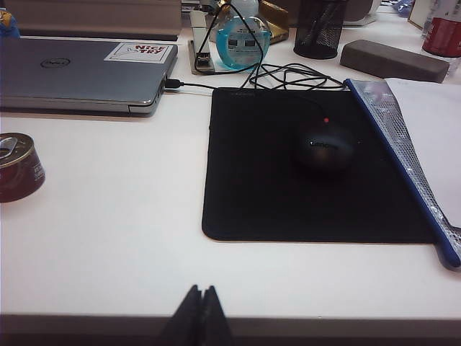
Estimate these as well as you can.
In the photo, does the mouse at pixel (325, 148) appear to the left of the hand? No
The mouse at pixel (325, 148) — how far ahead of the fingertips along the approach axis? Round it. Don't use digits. Twenty-two centimetres
